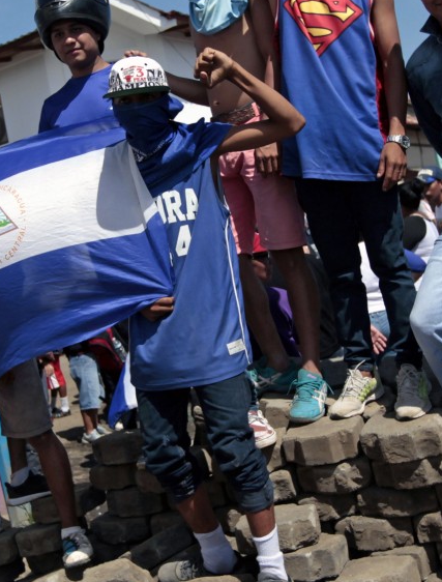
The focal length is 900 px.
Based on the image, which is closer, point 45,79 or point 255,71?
point 255,71

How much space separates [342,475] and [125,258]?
1310 mm

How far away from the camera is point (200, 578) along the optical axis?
3.75 m

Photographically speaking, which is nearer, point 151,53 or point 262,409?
point 262,409

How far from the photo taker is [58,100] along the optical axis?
4.44 metres

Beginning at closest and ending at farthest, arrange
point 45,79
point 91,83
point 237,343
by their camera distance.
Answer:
point 237,343 < point 91,83 < point 45,79

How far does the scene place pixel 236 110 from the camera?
430 cm

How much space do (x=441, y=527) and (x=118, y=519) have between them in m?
1.59

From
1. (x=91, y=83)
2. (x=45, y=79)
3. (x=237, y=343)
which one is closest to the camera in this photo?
(x=237, y=343)

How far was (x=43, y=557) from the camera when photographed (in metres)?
4.62

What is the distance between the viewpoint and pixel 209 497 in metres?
4.13

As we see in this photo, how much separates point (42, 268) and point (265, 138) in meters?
1.14

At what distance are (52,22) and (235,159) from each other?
43.2 inches

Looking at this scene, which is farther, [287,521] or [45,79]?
[45,79]

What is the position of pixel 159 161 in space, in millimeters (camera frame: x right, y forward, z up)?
(-255, 3751, 544)

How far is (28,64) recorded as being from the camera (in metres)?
24.8

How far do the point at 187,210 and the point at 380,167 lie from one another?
92 cm

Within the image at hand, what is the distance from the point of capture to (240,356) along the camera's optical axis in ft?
12.1

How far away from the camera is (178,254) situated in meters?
3.72

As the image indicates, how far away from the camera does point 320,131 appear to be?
4.02 meters

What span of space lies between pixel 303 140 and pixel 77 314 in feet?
4.18

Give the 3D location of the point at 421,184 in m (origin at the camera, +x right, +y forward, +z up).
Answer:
(1.61, 7.20, 0.85)

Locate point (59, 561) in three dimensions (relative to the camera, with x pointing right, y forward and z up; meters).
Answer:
(-0.84, 4.66, -1.40)
